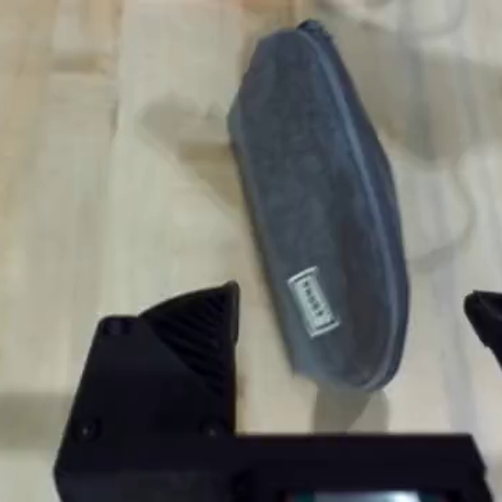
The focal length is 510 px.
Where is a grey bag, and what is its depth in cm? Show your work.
Location: (315, 175)
Endpoints: (278, 33), (373, 390)
Apparent size = √((373 − 278)² + (390 − 33)²) = 369 px
Physical size ≈ 21.4 cm
Depth = focal length × physical size ÷ apparent size = 510 × 21.4 ÷ 369 = 29.6 cm
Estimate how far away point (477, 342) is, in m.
0.352
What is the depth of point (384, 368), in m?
0.265
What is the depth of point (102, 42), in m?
0.358
